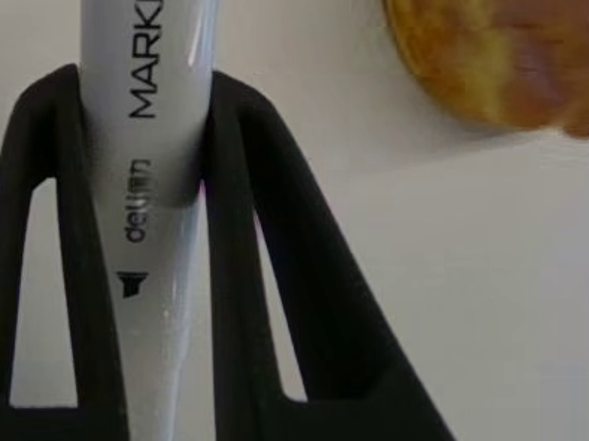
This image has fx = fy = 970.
pixel (550, 248) vs pixel (120, 73) nearer ... Pixel (120, 73).
distance from camera to pixel (461, 130) ... 228 mm.
camera range to pixel (446, 327) ... 228 mm.
